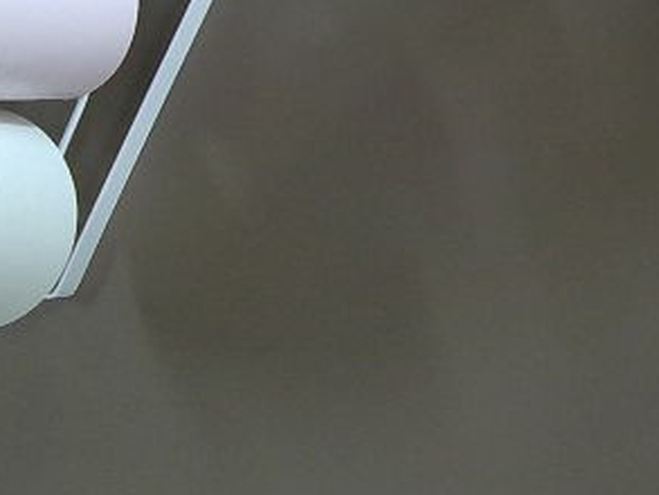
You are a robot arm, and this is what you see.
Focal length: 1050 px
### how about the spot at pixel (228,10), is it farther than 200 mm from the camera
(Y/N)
Y

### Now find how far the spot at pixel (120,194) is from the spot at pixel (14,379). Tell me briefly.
Looks like 90 mm.

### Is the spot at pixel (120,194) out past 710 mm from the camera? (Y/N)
N

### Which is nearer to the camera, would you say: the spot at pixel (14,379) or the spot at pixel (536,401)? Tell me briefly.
Should be the spot at pixel (536,401).

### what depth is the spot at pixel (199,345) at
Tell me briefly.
Looks like 433 mm.

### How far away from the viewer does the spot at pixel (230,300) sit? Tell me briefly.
Depth: 429 mm.

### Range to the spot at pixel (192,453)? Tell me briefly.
434 mm, roughly.

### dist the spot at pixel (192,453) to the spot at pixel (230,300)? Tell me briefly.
Just about 63 mm.

